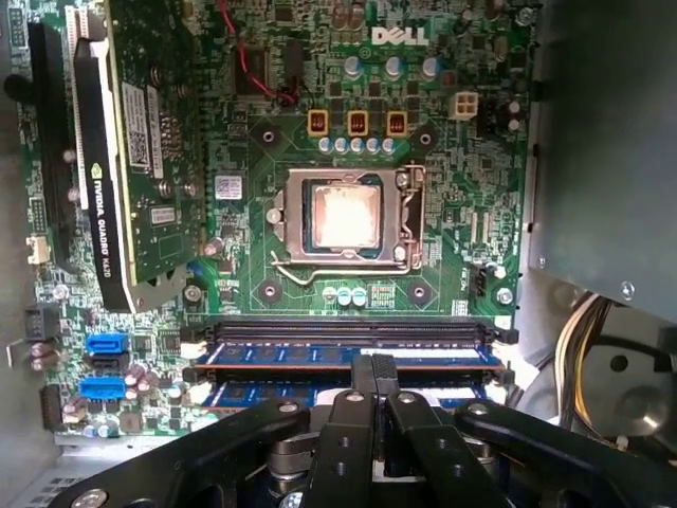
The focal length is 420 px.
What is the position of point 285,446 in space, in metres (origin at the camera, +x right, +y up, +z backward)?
(-0.014, -0.048, -0.107)

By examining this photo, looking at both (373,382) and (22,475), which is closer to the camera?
(373,382)

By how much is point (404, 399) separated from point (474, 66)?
6.15 inches

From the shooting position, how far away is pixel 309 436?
0.365ft

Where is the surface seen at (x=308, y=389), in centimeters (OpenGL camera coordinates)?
(-1.4, -6.2, -19.7)

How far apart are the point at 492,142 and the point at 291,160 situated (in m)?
0.097

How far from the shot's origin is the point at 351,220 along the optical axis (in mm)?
200

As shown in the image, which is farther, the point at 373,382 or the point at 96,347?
the point at 96,347

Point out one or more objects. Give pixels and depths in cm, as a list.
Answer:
- green motherboard (264, 160): 20.1 cm
- processor socket (344, 218): 20.0 cm
- graphics card (116, 138): 13.1 cm

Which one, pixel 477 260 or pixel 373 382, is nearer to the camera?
pixel 373 382

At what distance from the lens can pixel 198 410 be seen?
0.721 ft

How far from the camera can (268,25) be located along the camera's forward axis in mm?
192

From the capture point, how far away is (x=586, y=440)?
95 mm

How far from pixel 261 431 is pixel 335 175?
127 millimetres

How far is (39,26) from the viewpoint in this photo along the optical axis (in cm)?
18.2

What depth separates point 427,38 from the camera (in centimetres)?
19.3

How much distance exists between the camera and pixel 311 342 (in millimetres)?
206

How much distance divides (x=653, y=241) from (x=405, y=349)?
0.107 meters
